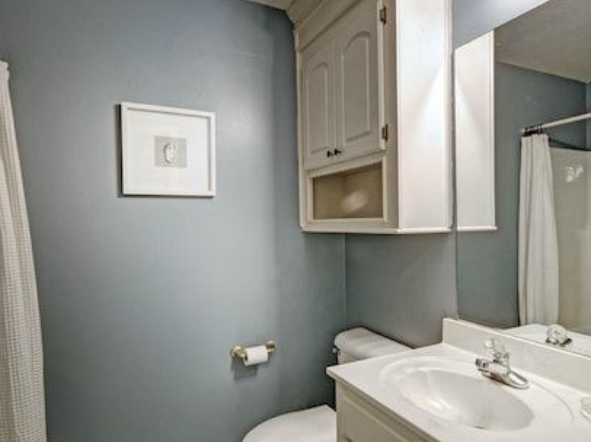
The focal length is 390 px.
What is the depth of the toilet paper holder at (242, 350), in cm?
186.3
